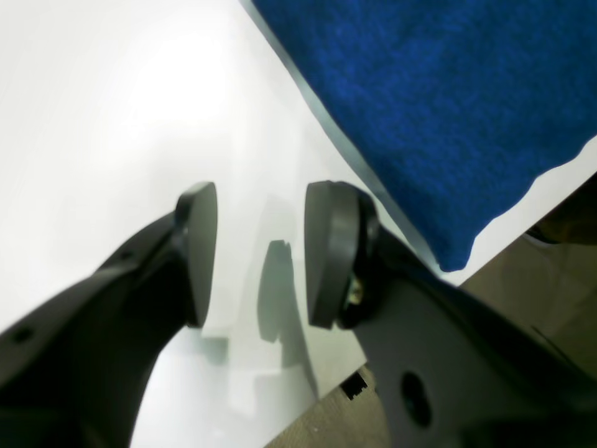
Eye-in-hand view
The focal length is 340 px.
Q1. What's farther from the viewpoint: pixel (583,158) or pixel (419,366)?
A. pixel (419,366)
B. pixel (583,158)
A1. B.

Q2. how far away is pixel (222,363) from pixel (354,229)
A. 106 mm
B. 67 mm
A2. A.

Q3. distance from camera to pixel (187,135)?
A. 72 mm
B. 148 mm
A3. B.

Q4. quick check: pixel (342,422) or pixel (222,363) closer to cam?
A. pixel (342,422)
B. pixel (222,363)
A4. B.

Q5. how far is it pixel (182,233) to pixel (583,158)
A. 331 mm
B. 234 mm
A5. B.

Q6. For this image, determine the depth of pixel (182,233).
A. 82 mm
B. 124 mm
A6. A.

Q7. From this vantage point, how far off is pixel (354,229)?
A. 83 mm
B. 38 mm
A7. A.

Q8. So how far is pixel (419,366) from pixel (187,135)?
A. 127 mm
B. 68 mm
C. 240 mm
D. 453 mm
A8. A.

